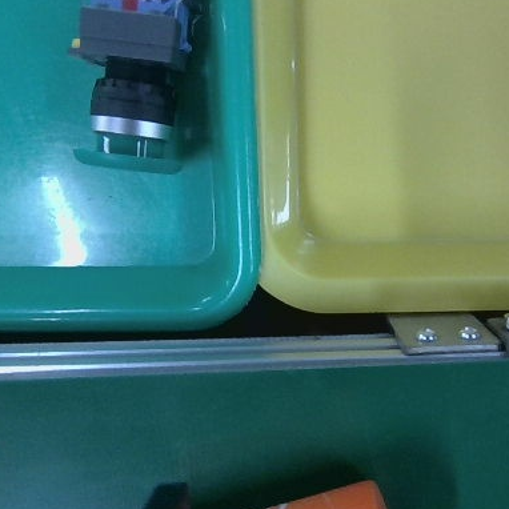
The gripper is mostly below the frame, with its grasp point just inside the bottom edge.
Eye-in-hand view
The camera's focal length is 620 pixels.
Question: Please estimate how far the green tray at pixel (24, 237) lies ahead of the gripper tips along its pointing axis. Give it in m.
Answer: 0.101 m.

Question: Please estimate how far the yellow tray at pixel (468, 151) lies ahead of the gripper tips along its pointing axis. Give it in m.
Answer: 0.107 m.

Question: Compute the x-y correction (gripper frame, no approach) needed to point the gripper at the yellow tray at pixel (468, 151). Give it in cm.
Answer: 4.6 cm to the right / 9.6 cm up.

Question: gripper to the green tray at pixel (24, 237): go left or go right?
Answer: Left.

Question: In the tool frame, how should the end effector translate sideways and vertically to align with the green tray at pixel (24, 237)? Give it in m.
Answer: 0.137 m to the left / 0.060 m up.

